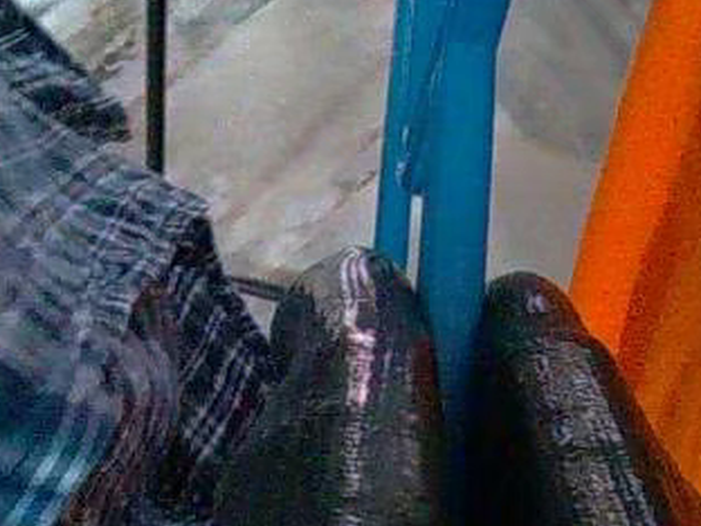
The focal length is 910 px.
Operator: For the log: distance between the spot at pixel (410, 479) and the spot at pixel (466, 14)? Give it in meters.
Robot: 0.049 m
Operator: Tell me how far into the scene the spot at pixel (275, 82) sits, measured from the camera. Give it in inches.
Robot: It's about 36.5 in away.
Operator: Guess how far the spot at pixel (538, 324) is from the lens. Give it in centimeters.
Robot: Roughly 8.0 cm from the viewpoint.
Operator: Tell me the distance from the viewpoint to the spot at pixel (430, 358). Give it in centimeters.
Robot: Its depth is about 7.6 cm.
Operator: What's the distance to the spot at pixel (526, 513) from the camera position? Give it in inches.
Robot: Approximately 2.6 in.
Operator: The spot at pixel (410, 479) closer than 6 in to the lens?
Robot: yep
